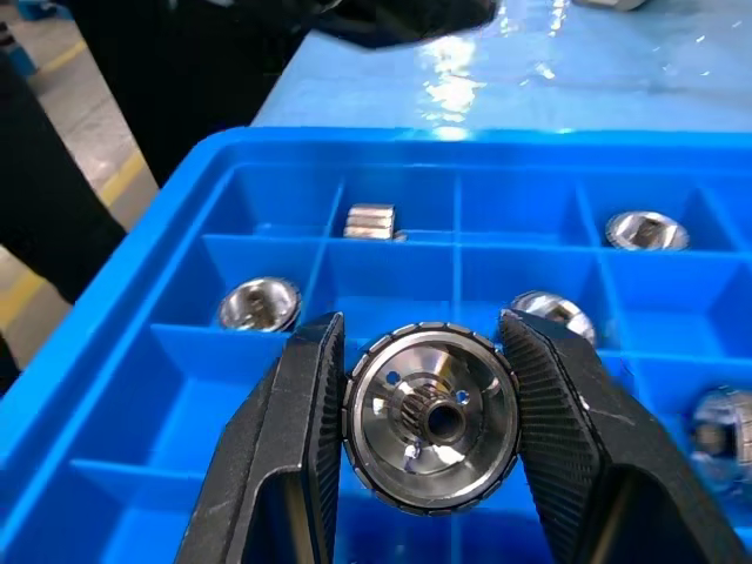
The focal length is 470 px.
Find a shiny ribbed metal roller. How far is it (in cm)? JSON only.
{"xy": [429, 416], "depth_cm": 8.4}
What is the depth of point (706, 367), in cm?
13.7
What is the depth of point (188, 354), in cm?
15.8
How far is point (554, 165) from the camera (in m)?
0.184
